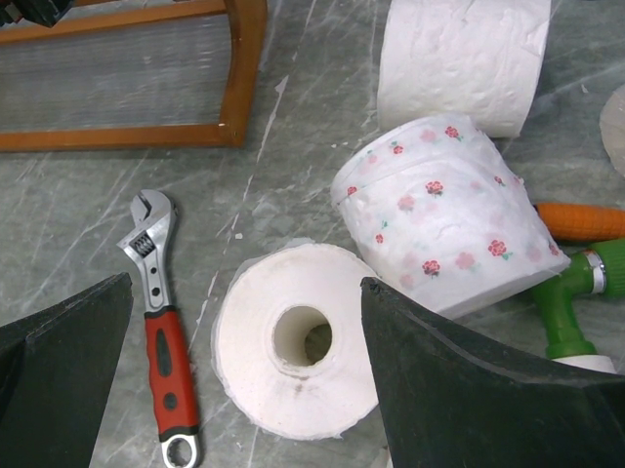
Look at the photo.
Gripper yanks the orange handle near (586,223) sideways, camera view: which way does it go, right or left?
left
If I stand where the camera is, which way do I move my hand to go from the plain white roll near (462,54) to the orange handle, right or left?
right
Reading the image from its top edge downward, does the orange handle come after the plain white roll near (462,54)?
yes
Zoomed in at the bottom of this image and scrolling up, which of the orange handle or the plain white roll near (462,54) comes into view first?
the orange handle
Would a small move of the gripper to the camera's right take it farther from the plain white roll near (462,54)?
no
